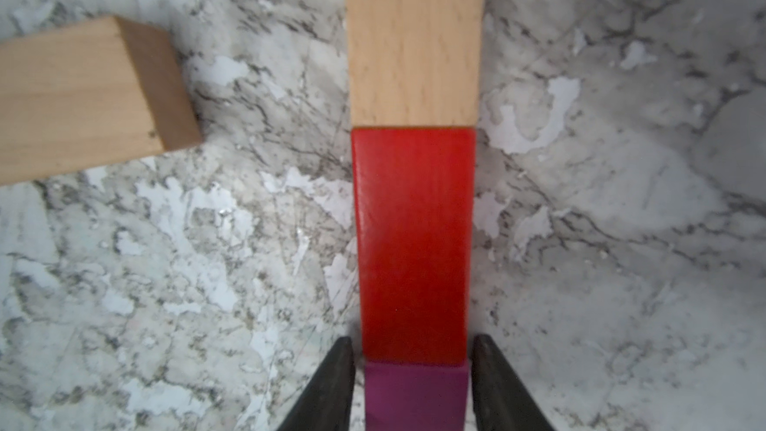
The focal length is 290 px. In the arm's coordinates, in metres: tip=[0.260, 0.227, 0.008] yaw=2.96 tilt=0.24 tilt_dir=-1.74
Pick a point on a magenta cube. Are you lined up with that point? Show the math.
Magenta cube: pixel (416, 396)
Spot straight below the gripper: (406, 355)
Offset right in the picture ≈ 0.004 m
Offset up in the picture ≈ -0.004 m
Picture right, in the arm's axes = (cos(yaw), sin(yaw)) = (cos(2.96), sin(2.96)) = (-0.984, 0.181)
Picture up, in the arm's axes = (-sin(yaw), cos(yaw)) = (-0.181, -0.984)
Move = offset right × picture right + offset up × picture up = 0.004 × (-0.984, 0.181) + (-0.004) × (-0.181, -0.984) = (-0.003, 0.005) m
Target = tip + move = (0.260, 0.227) + (-0.003, 0.005) = (0.257, 0.232) m
Length of the move = √((-0.003)² + 0.005²) = 0.006 m
Lined up (within 0.02 m)? 0.006 < 0.02, so yes
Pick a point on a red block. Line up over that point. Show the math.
Red block: pixel (413, 166)
Spot straight below the gripper: (406, 355)
Offset right in the picture ≈ 0.001 m
Offset up in the picture ≈ 0.059 m
Picture right, in the arm's axes = (cos(yaw), sin(yaw)) = (cos(2.96), sin(2.96)) = (-0.984, 0.181)
Picture up, in the arm's axes = (-sin(yaw), cos(yaw)) = (-0.181, -0.984)
Move = offset right × picture right + offset up × picture up = 0.001 × (-0.984, 0.181) + 0.059 × (-0.181, -0.984) = (-0.012, -0.058) m
Target = tip + move = (0.260, 0.227) + (-0.012, -0.058) = (0.248, 0.169) m
Length of the move = √((-0.012)² + (-0.058)²) = 0.059 m
Already lined up (within 0.02 m)? 0.059 ≥ 0.02, so no
